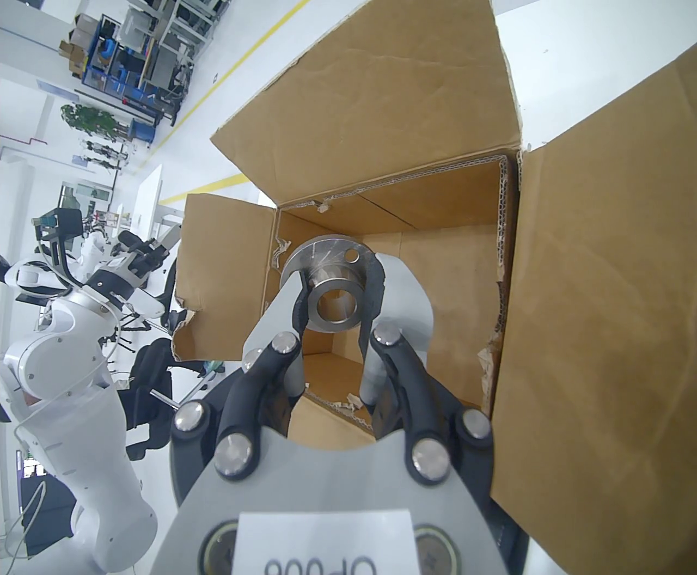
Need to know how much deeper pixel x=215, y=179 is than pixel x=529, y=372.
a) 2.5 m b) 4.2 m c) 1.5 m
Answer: a
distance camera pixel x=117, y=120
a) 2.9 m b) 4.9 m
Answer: b
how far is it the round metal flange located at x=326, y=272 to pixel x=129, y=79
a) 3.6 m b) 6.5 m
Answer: b
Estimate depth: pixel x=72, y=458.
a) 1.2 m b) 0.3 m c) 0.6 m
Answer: b
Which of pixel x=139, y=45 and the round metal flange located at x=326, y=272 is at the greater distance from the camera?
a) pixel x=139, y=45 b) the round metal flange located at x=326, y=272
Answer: a
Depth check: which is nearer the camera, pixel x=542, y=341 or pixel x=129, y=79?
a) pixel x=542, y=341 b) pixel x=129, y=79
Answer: a
